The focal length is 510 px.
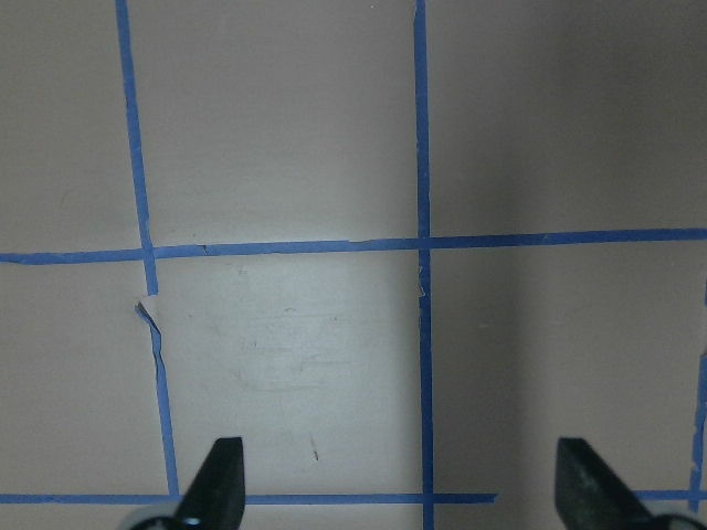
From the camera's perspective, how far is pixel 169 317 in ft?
1.504

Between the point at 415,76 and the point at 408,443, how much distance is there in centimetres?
32.1

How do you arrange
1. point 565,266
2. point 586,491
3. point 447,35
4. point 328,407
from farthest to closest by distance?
point 328,407, point 565,266, point 447,35, point 586,491

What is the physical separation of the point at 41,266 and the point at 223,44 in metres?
0.254

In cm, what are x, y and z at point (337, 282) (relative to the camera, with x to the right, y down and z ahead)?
(-1.8, 1.6, 44.6)

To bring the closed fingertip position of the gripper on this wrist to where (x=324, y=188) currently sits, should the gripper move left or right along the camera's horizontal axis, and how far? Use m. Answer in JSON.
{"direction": "left", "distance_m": 0.041}

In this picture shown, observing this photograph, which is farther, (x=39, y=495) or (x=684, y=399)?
(x=39, y=495)

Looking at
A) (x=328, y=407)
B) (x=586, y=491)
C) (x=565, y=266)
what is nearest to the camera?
(x=586, y=491)

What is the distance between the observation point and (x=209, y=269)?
0.449m

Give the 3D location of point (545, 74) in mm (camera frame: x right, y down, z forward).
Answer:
(150, -152, 409)

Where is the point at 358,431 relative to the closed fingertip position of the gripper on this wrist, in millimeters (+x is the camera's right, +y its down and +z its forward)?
(-12, 95, 308)

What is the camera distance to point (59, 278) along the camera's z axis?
0.457 meters

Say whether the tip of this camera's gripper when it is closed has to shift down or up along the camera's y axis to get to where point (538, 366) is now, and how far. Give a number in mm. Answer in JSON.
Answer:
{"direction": "down", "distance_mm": 31}

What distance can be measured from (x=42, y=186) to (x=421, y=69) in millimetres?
339

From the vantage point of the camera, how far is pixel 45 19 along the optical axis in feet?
1.378

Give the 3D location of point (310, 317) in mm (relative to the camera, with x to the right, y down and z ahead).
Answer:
(-42, 47, 452)

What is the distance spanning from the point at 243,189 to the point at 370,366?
0.626 ft

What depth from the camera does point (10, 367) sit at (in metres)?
0.473

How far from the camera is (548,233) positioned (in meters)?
0.431

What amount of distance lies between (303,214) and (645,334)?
31.3 centimetres

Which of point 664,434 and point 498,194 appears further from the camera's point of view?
point 664,434

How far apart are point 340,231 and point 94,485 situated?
343mm

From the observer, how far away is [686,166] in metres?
0.416

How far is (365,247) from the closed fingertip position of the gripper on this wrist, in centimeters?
28.8

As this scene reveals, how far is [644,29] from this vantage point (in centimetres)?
40.0

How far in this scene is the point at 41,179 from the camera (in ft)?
1.452

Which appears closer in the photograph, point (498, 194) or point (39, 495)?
point (498, 194)
